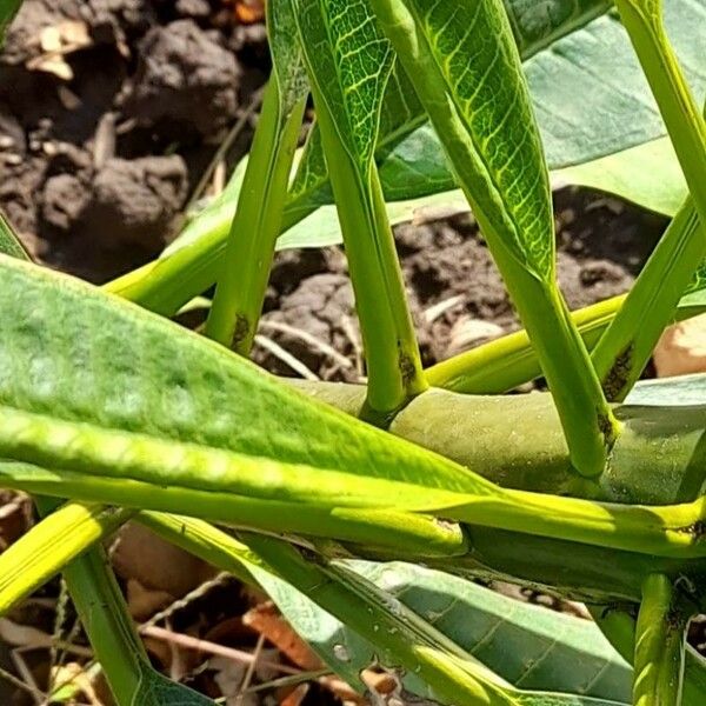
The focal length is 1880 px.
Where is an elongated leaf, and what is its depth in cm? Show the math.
Position in the image: (360, 615)
Edges: (141, 517), (597, 704)
Span in the image = √((597 − 141)² + (704 − 517)²) = 493 px
True span ≈ 11.8 cm
Depth = focal length × true span / span in the image = 1880 × 11.8 / 493 = 45.0 cm
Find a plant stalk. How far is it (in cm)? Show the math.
Position in the image: (373, 278)
Edges: (314, 87), (401, 405)
Span in the image = √((401 − 314)² + (405 − 87)²) = 330 px
True span ≈ 7.4 cm
Depth = focal length × true span / span in the image = 1880 × 7.4 / 330 = 42.2 cm
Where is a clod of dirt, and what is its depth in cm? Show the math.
Position in the image: (184, 80)
Edges: (157, 27), (211, 134)
Span in the image = √((211 − 157)² + (134 − 27)²) = 120 px
True span ≈ 4.2 cm
Depth = focal length × true span / span in the image = 1880 × 4.2 / 120 = 65.8 cm
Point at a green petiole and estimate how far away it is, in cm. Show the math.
Position in the image: (255, 224)
Edges: (227, 344), (274, 78)
Span in the image = √((274 − 227)² + (344 − 78)²) = 270 px
True span ≈ 6.5 cm
Depth = focal length × true span / span in the image = 1880 × 6.5 / 270 = 45.3 cm
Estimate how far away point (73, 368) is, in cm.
32.4
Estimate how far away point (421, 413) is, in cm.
43.0
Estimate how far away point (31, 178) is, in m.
0.656
